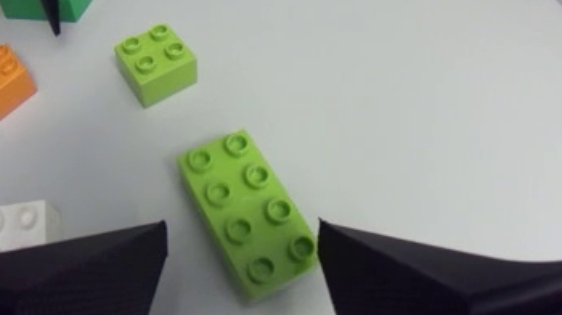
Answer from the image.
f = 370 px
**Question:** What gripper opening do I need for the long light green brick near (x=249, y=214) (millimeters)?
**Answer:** 32 millimeters

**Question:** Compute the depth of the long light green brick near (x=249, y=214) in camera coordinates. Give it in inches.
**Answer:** 5.3 inches

